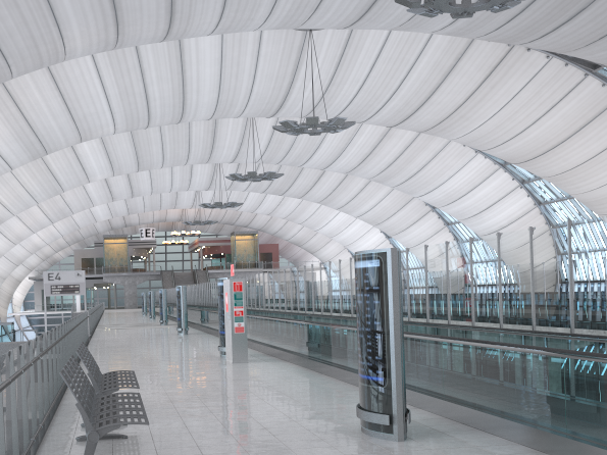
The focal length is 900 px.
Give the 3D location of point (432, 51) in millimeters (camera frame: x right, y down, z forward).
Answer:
(6485, -8910, 47424)

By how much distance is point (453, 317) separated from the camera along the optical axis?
47.2 ft

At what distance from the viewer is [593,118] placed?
167 feet

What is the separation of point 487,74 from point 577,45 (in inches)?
438

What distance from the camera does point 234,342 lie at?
19286 millimetres

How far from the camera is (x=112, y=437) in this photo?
9321 millimetres

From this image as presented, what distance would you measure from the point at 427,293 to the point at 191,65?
32.7 m

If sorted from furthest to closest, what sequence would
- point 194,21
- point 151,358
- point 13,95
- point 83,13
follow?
point 13,95 > point 194,21 > point 83,13 > point 151,358

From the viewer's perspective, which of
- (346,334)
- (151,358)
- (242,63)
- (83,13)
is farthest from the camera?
(242,63)

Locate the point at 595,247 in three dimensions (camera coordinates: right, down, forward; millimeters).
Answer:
(3220, 232, 10295)

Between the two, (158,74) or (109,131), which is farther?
(109,131)

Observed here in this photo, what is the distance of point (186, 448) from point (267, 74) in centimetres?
4051

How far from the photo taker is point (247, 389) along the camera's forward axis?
45.7 feet

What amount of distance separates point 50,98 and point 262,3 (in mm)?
16404

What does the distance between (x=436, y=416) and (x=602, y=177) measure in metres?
46.9

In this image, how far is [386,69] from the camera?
4847 cm

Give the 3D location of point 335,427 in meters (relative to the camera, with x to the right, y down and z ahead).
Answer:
(0.34, 2.17, 9.72)

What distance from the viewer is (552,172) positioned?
56147mm

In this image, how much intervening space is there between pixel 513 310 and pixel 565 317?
139 cm

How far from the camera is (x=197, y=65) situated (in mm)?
46010

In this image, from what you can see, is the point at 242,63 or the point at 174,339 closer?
the point at 174,339

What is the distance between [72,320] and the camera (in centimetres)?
2088

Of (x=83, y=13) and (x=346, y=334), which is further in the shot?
(x=83, y=13)
